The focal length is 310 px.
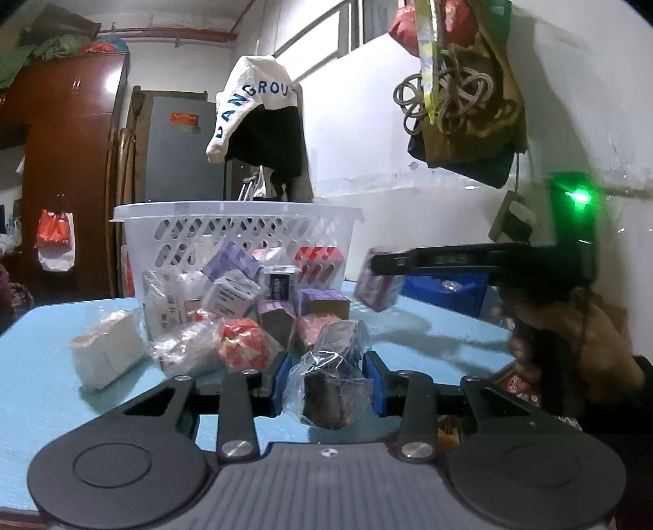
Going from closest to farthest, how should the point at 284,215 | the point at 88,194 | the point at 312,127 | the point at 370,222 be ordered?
the point at 284,215
the point at 370,222
the point at 312,127
the point at 88,194

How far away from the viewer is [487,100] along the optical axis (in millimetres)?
435

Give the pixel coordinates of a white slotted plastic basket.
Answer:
[233, 228]

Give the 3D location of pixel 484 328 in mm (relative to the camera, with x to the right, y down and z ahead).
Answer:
(195, 48, 338)

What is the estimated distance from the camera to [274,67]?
1.25m

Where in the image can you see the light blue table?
(37, 367)

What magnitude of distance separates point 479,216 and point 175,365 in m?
0.79

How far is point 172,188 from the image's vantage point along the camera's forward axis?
92.11 inches

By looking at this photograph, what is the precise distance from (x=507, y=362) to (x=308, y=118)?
147.8 centimetres

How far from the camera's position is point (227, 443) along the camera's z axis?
0.06m

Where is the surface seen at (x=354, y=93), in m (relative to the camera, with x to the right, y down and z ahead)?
(0.116, -0.807, 1.065)

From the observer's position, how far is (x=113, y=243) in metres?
2.01

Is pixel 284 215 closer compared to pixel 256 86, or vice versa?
pixel 284 215

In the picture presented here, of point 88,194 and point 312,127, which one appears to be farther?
point 88,194

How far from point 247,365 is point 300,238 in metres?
0.17

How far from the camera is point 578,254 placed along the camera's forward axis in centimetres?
14.1

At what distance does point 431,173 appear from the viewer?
838mm

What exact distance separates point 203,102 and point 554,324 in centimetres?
305.3

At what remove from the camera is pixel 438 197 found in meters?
0.83
